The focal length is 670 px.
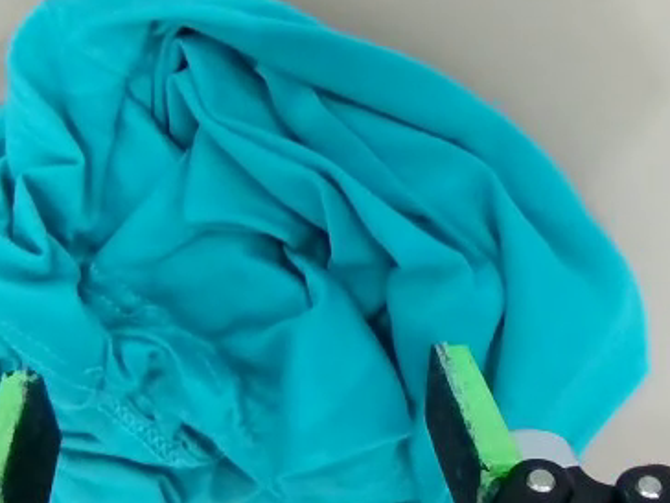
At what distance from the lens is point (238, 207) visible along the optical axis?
144 mm

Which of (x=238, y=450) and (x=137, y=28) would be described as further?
(x=238, y=450)

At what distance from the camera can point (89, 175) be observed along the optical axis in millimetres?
144

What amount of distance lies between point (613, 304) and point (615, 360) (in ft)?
0.059

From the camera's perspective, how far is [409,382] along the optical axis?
0.157 metres

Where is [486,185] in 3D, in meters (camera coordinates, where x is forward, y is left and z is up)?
(0.147, -0.034, 0.015)

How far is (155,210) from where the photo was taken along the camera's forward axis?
0.475 feet

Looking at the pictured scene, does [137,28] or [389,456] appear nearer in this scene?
[137,28]

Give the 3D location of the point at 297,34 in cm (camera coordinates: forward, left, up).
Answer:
(13.3, 0.8, 4.5)

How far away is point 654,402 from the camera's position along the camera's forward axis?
19.8 centimetres

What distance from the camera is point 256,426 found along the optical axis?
16.0cm

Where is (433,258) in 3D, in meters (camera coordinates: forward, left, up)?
(0.147, -0.022, -0.002)

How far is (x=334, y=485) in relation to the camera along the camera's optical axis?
0.572ft

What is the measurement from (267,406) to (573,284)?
79 mm

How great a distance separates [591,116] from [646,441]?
118 mm

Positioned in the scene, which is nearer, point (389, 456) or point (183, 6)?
point (183, 6)

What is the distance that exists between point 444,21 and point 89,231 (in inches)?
3.78

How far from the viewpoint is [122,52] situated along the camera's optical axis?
0.135 m

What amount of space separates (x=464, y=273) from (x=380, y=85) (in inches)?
1.81

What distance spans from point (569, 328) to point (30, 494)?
12.6 cm

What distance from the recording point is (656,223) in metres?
0.172
